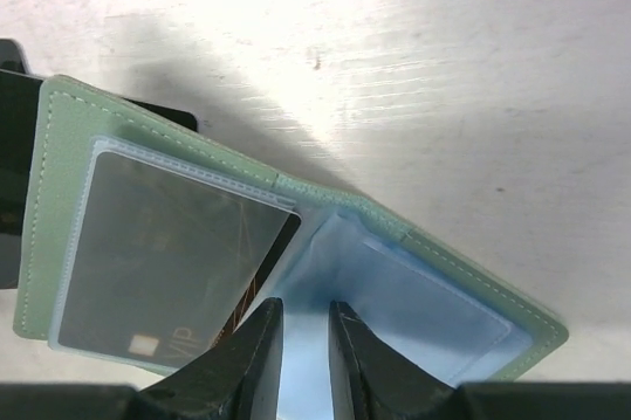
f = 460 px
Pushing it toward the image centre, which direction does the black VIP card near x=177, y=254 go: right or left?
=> Right.
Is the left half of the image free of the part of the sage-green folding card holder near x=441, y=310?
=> Yes.
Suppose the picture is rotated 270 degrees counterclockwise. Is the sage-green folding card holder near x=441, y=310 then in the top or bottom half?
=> Bottom.
